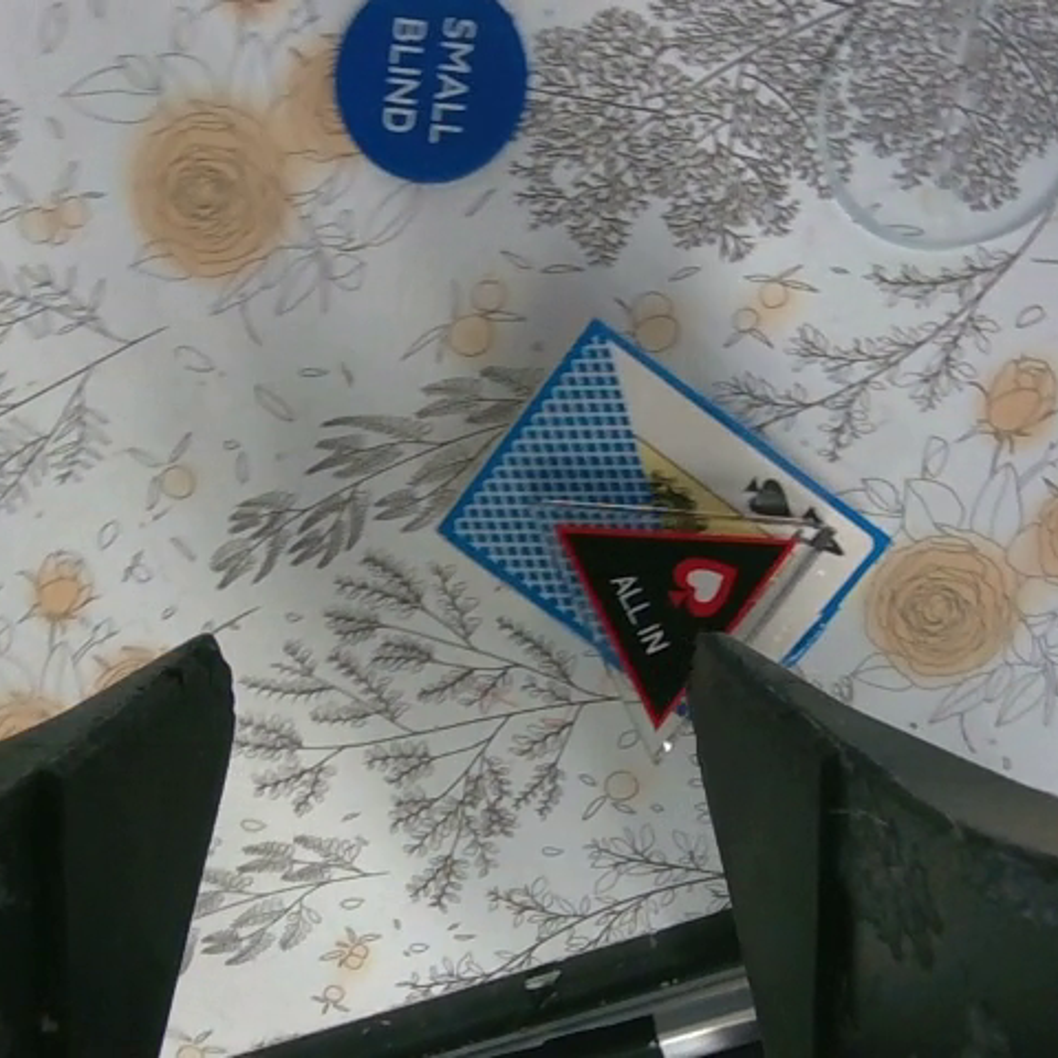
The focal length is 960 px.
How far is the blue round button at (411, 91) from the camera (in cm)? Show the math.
Physical size ≈ 4.7 cm
Edges: (336, 91), (525, 91)
Size in pixels = 525 - 336 = 189 px
Depth = focal length · physical size / size in pixels = 960 · 4.7 / 189 = 23.9 cm
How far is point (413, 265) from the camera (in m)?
0.246
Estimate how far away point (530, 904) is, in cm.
27.4
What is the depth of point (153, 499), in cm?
26.3
